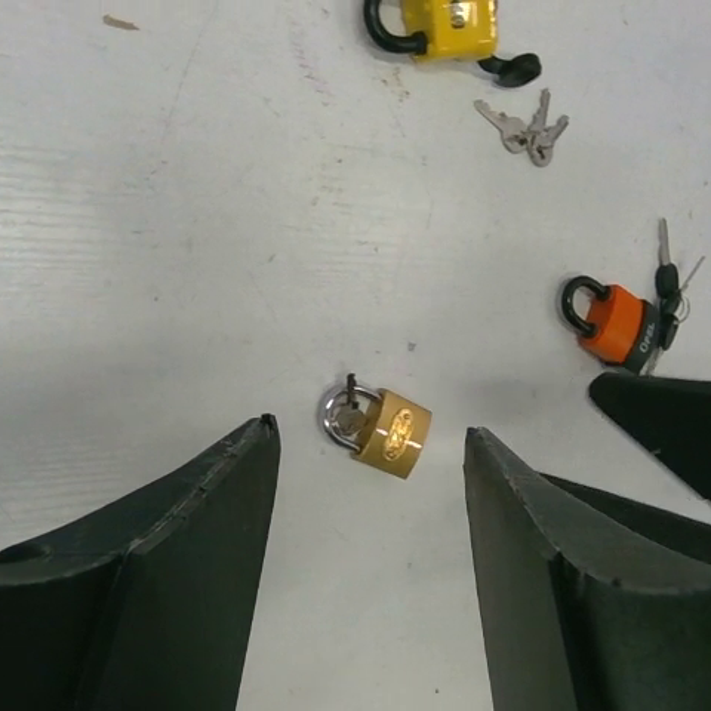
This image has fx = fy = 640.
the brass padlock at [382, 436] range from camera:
0.304 metres
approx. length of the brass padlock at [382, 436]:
0.054 metres
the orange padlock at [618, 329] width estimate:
0.044 metres
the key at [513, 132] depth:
0.351 metres
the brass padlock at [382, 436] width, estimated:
0.036 metres
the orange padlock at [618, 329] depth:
0.385 metres
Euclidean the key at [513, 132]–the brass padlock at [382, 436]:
0.182 metres
